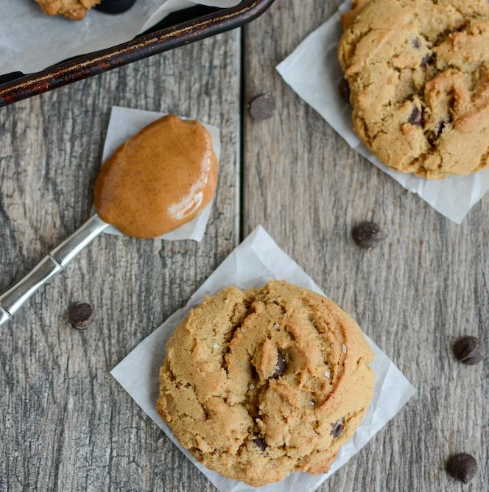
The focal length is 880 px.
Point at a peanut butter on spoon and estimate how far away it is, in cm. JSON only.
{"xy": [157, 178], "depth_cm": 33.4}
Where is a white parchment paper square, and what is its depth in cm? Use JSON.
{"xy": [256, 275], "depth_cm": 34.6}
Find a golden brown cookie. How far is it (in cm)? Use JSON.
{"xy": [266, 381], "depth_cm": 32.0}
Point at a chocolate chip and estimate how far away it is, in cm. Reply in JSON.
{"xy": [367, 235], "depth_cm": 34.4}
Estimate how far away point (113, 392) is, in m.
0.341
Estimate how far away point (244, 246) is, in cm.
34.6
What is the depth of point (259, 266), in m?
0.346
